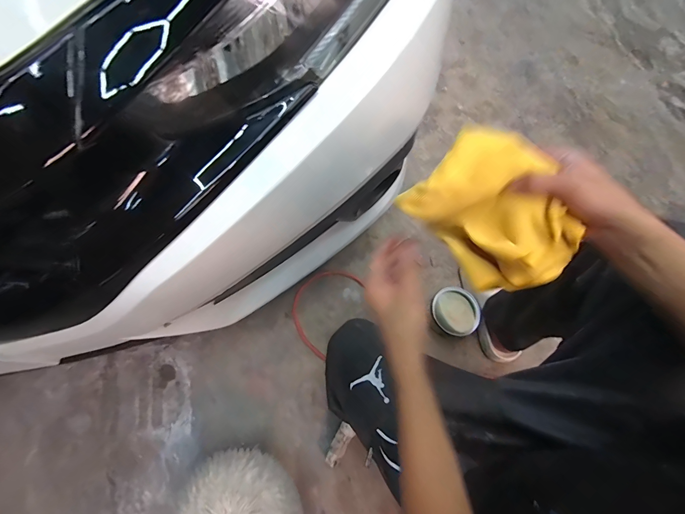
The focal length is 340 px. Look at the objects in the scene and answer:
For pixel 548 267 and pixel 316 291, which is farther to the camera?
pixel 316 291

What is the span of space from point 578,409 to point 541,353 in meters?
0.406

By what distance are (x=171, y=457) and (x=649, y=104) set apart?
5.665ft

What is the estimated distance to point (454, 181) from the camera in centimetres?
34.7

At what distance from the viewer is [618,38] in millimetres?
1210

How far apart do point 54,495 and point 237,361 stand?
402 millimetres

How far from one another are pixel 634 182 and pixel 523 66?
0.527 metres

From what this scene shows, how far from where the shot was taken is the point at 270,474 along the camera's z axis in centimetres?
59.0

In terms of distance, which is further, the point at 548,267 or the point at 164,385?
the point at 164,385

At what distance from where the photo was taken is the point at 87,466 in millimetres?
672

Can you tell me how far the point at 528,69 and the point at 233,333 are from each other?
49.65 inches

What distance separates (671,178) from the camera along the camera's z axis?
3.509 ft

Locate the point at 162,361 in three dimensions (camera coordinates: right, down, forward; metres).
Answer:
(-0.410, 0.237, 0.765)

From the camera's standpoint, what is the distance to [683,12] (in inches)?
51.26

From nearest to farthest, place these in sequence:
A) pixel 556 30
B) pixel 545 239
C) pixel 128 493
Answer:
1. pixel 545 239
2. pixel 128 493
3. pixel 556 30

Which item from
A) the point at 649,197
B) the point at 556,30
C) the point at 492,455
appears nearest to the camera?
the point at 492,455

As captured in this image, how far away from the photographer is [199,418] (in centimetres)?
73.1

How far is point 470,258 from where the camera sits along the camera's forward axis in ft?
1.230

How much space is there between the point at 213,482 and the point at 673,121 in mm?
1634

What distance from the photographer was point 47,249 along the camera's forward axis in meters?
0.340

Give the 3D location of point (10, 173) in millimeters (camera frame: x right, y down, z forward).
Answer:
(-304, -77, 309)

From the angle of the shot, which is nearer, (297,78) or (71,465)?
(297,78)

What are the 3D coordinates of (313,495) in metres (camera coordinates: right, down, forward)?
(-0.058, 0.487, 0.687)
